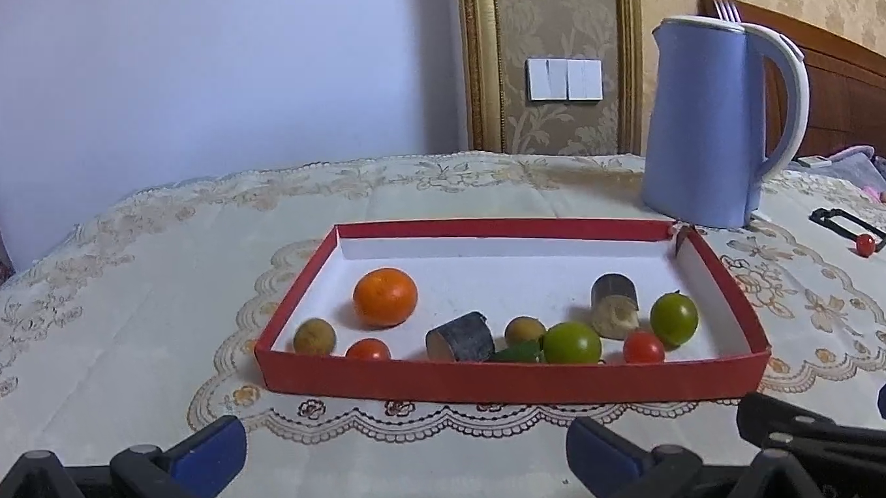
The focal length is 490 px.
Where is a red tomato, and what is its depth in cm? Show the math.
Pixel: (367, 350)
Edges: (348, 349), (388, 349)
Apparent size = 388 − 348 = 40 px
True size ≈ 2.3 cm
Depth = focal length × true size ÷ apparent size = 490 × 2.3 ÷ 40 = 28.2 cm
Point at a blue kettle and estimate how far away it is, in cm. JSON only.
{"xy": [708, 165], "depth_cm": 42.6}
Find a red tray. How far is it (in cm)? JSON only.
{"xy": [505, 270], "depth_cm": 38.8}
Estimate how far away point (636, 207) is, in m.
0.507
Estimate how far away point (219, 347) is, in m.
0.335
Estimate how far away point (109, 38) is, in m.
0.788
